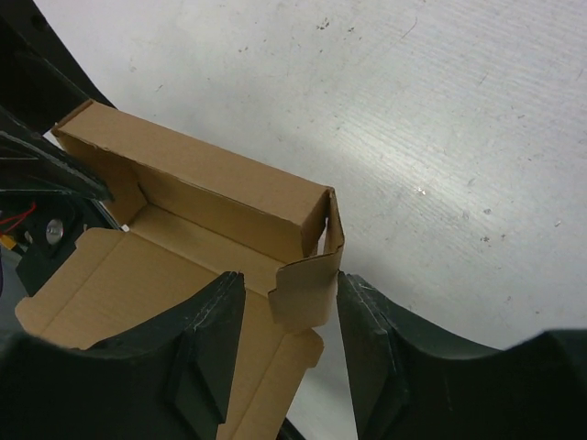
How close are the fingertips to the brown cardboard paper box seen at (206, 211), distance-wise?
~6.7 centimetres.
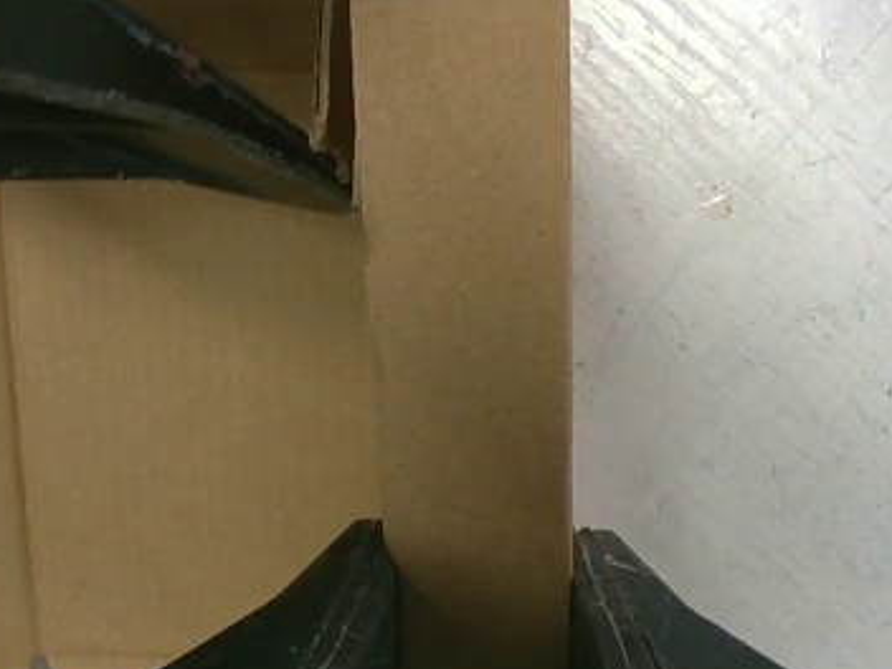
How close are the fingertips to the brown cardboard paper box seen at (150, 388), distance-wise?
~8.5 centimetres.
